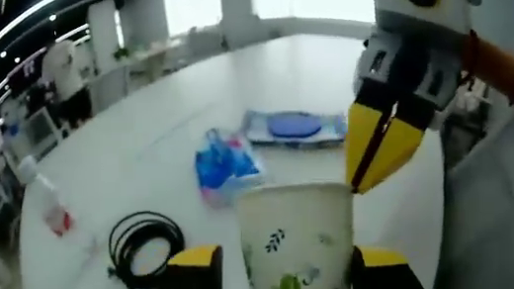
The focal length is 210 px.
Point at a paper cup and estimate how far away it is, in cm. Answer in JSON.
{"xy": [298, 234], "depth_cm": 8.5}
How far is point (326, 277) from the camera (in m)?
0.081
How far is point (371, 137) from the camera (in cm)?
11.0
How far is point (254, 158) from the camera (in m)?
0.336
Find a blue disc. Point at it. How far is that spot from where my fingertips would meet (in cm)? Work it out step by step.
Where the fingertips would meet: pixel (280, 239), depth ≈ 12.4 cm
Blue disc: pixel (289, 124), depth ≈ 40.9 cm
Forward = object depth - fingertip depth = 40.9 - 12.4 = 28.5 cm
Right of the fingertips ≈ 1.1 cm
Down from the fingertips ≈ -11.9 cm
Total distance = √(forward² + right² + down²) = √(28.5² + 1.1² + (-11.9)²) = 30.9 cm
